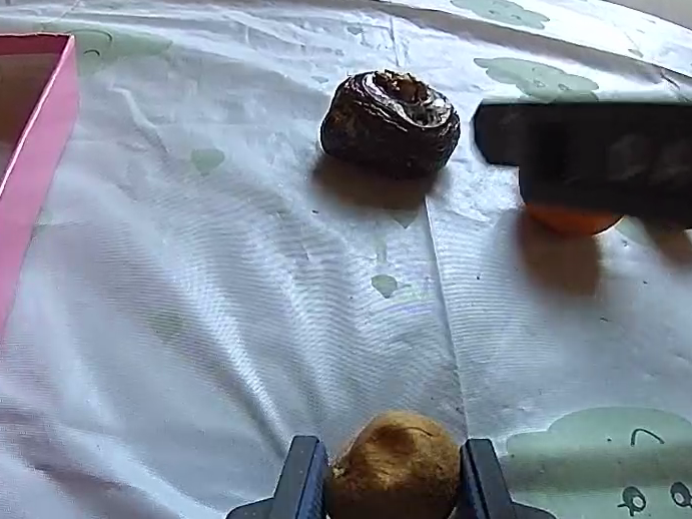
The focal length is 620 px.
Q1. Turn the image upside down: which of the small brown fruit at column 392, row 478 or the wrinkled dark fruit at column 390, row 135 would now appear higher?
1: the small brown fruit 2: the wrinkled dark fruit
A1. 1: the small brown fruit

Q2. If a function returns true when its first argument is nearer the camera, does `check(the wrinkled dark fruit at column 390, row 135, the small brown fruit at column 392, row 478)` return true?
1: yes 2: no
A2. 2: no

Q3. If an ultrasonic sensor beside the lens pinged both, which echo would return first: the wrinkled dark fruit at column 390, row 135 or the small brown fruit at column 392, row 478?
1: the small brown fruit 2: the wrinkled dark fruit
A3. 1: the small brown fruit

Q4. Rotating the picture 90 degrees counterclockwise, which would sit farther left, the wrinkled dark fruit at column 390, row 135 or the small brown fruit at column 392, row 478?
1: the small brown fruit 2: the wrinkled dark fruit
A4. 2: the wrinkled dark fruit

